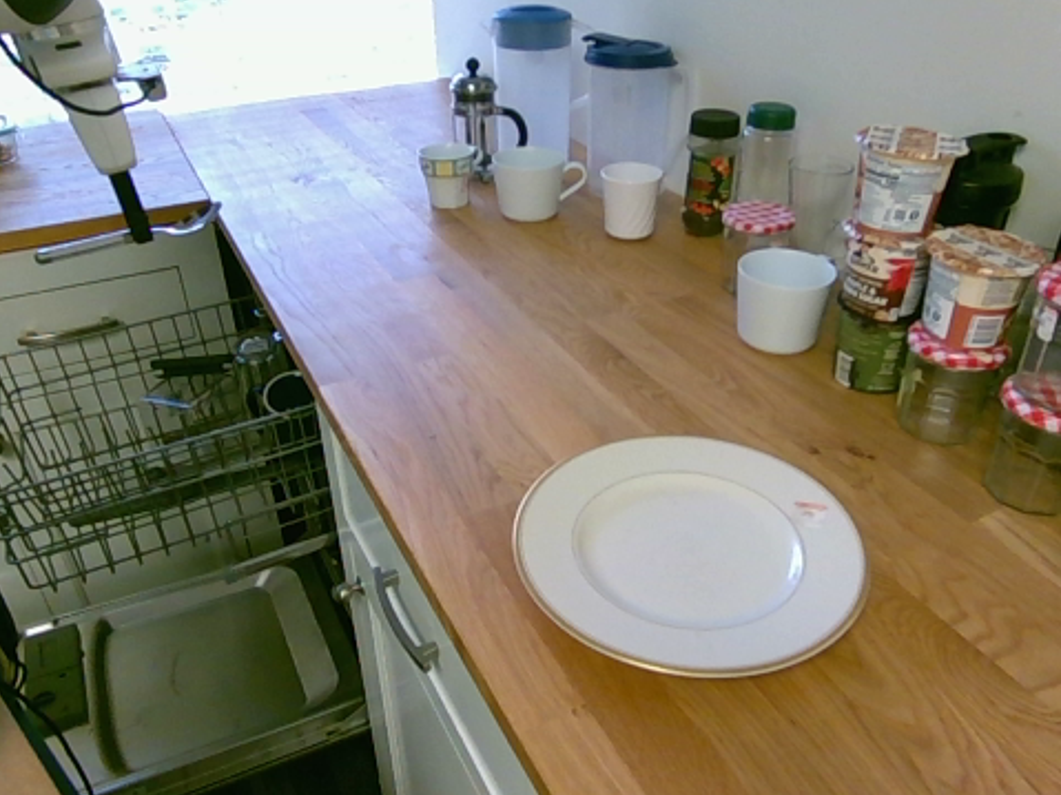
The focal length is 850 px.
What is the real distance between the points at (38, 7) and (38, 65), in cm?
7.2
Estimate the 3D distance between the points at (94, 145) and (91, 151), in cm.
0.6
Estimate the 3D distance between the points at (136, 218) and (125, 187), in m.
0.036
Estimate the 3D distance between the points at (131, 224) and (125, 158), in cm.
12.7
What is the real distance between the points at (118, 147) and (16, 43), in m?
0.131
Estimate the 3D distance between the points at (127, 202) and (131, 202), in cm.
0.4
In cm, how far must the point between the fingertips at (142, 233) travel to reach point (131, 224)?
2.1
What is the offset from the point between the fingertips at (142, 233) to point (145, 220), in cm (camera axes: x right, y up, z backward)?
1.0, 1.1, 1.6
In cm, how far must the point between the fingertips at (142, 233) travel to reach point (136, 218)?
2.6
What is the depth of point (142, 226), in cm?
91.1
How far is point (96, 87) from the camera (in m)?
0.770
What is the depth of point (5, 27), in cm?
70.0
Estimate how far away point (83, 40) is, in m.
0.778
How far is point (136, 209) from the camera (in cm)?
89.7
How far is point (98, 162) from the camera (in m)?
0.784
